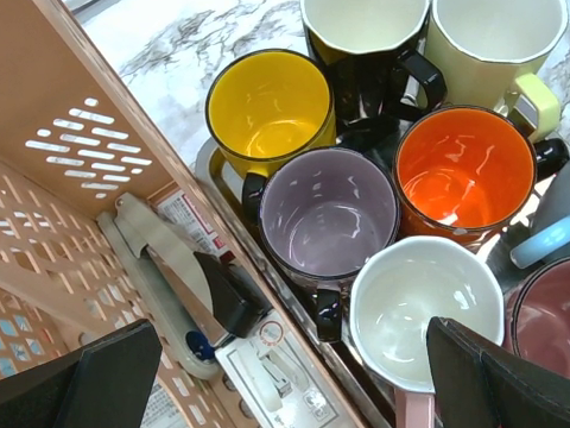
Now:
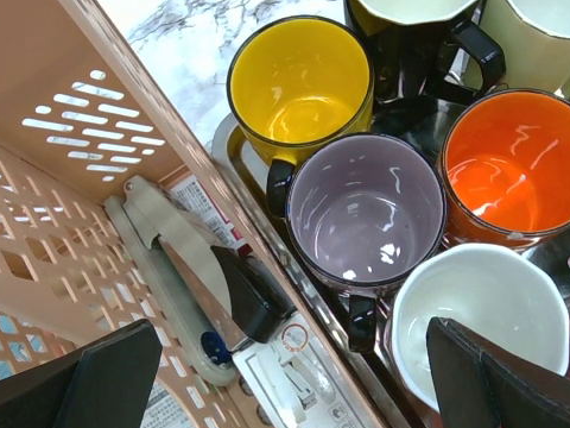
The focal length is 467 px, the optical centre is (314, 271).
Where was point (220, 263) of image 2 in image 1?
[202, 267]
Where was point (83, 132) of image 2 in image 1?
[79, 153]
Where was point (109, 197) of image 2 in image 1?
[102, 213]
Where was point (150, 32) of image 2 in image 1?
[138, 68]
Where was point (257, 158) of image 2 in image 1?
[235, 175]
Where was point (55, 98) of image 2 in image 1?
[54, 122]
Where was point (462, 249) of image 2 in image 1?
[408, 241]
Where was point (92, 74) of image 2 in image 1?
[86, 101]
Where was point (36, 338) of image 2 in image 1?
[33, 340]
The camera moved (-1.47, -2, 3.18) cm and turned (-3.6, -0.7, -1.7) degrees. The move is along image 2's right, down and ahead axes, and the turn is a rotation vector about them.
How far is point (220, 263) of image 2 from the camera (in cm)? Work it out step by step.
In image 1: (202, 267)
Lens distortion: small
Without the rotation = (202, 267) rotated by (3.6, 0.7, 1.7) degrees = (208, 234)
Parallax in y = 234 - 263 = -29 px
Pixels from centre = 234 - 271 = -37 px
Depth = (focal length · move down - pixels from centre · move ahead) / parallax = (467 · (-2) - (-37) · 3.18) / (-29) = (-934 - (-117.66)) / (-29) = -816.34 / (-29) = 28.1 cm
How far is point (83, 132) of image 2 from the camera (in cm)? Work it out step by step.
In image 1: (79, 153)
Lens distortion: small
Without the rotation = (79, 153) rotated by (3.6, 0.7, 1.7) degrees = (86, 115)
Parallax in y = 115 - 132 = -17 px
Pixels from centre = 115 - 271 = -156 px
Depth = (focal length · move down - pixels from centre · move ahead) / parallax = (467 · (-2) - (-156) · 3.18) / (-17) = (-934 - (-496.08)) / (-17) = -437.92 / (-17) = 25.8 cm
